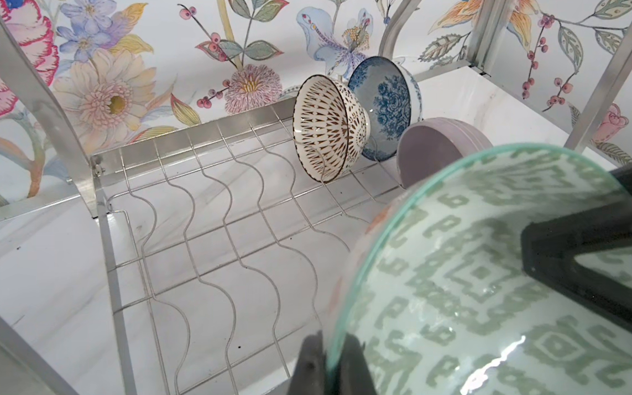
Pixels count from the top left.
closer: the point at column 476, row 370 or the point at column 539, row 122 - the point at column 476, row 370
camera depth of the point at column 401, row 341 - 13.8 cm
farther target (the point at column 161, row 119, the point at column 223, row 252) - the point at column 161, row 119
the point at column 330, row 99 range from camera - 44.4 cm
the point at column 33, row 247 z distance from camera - 41.5 cm
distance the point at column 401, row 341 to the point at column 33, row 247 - 42.9 cm
